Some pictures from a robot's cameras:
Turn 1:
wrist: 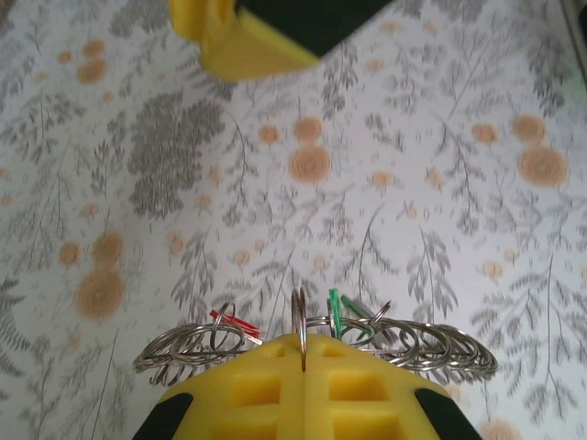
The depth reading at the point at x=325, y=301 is 28 centimetres.
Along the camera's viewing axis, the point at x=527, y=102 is 33 centimetres out.
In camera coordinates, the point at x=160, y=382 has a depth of 27 centimetres.
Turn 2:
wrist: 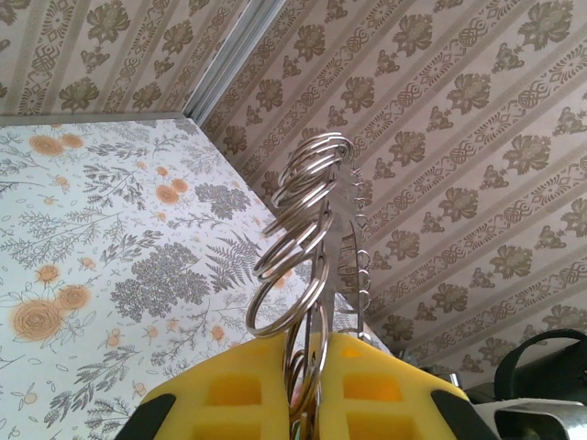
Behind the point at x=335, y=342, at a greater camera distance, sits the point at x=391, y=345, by 72 centimetres.
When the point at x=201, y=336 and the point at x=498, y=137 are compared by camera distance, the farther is the point at x=498, y=137.
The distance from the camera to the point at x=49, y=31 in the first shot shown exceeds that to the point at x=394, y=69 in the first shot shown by 11 centimetres.
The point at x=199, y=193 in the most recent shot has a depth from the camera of 66 centimetres.
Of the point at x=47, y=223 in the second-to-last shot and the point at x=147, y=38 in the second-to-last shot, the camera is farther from the point at x=147, y=38 in the second-to-last shot.
